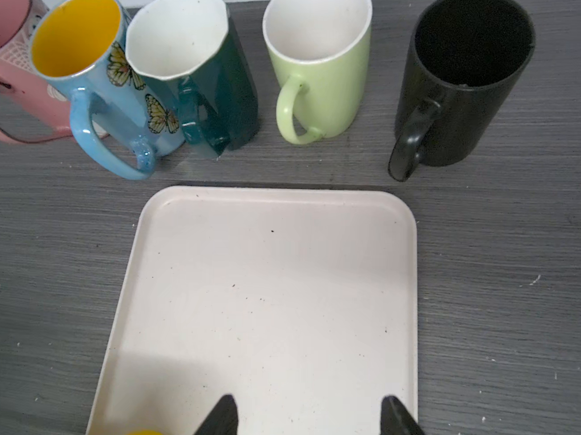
Q1. Was the camera aimed too far right to have the butterfly mug at (77, 54) centred?
A1. yes

Q2. If the image is given a quarter turn clockwise, would the black mug at (472, 45) end up below or above the butterfly mug at (77, 54)?
A2. below

